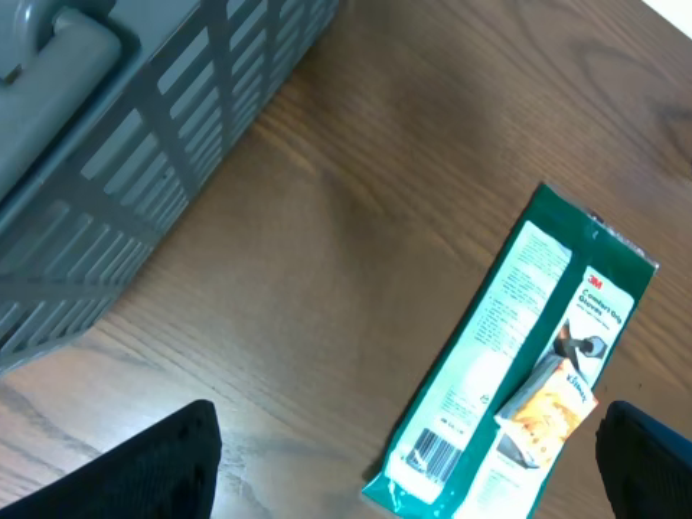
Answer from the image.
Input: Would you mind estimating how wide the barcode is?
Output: 0.037 meters.
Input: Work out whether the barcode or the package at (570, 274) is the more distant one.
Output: The package.
